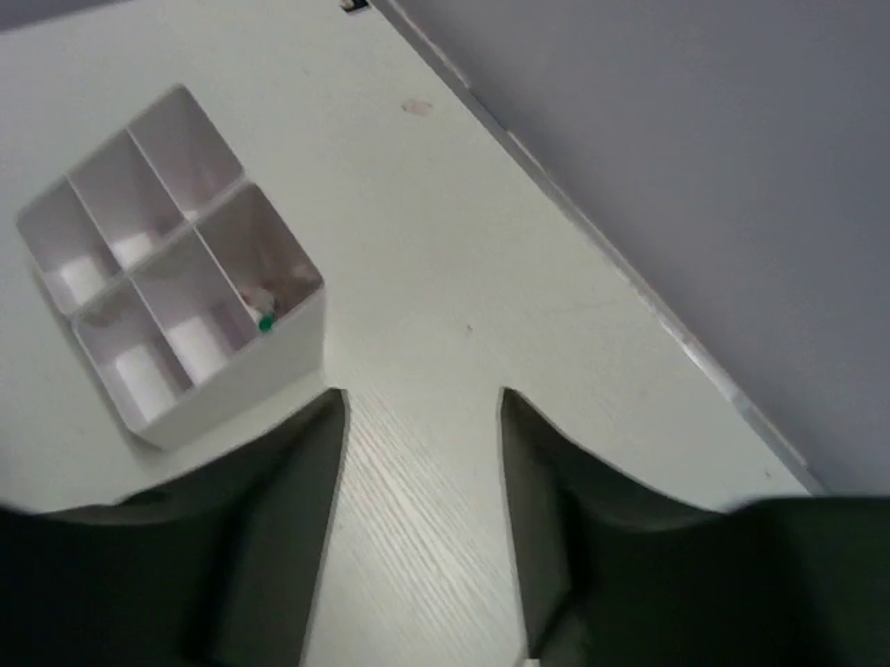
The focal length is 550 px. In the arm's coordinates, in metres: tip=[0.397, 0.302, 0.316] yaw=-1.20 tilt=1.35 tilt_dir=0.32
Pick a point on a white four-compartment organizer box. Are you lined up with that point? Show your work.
White four-compartment organizer box: at (187, 291)
Where the gripper would land if lowered vertically: (361, 532)
Gap right in the image ≈ -0.146 m
Gap up in the image ≈ 0.163 m
Image right, in the arm's axes = (cos(yaw), sin(yaw)) = (cos(-1.20), sin(-1.20)) = (0.362, -0.932)
Image up, in the arm's axes = (-sin(yaw), cos(yaw)) = (0.932, 0.362)
Move = gap right × image right + gap up × image up = -0.146 × (0.362, -0.932) + 0.163 × (0.932, 0.362) = (0.099, 0.195) m
Target = tip + move = (0.397, 0.302) + (0.099, 0.195) = (0.496, 0.497) m
Length of the move = √(0.099² + 0.195²) = 0.219 m
Lined up (within 0.02 m)? 0.219 ≥ 0.02, so no
